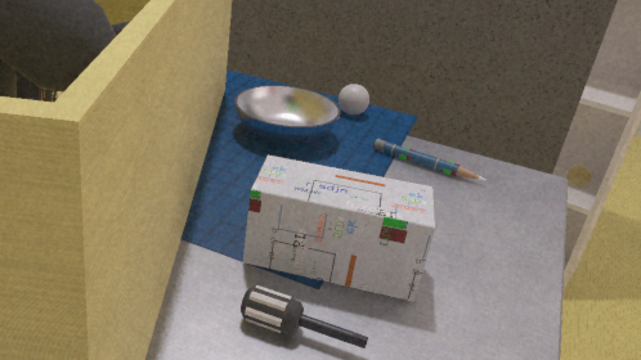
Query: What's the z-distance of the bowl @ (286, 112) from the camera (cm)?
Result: The bowl @ (286, 112) sits about 75.2 cm away.
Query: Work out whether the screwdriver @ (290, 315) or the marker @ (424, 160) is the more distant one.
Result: The marker is more distant.
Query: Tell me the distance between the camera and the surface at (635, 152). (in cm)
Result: About 266.2 cm.
